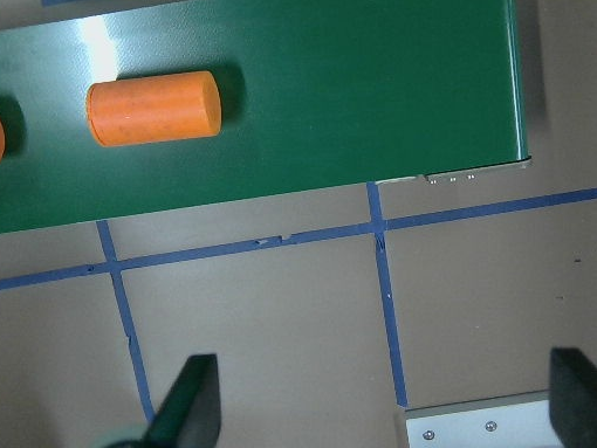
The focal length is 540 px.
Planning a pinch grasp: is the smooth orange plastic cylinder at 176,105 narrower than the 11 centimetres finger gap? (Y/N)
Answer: Y.
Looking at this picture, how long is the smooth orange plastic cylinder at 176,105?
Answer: 8.8 centimetres.
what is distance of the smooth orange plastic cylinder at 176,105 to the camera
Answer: 36.7 centimetres.
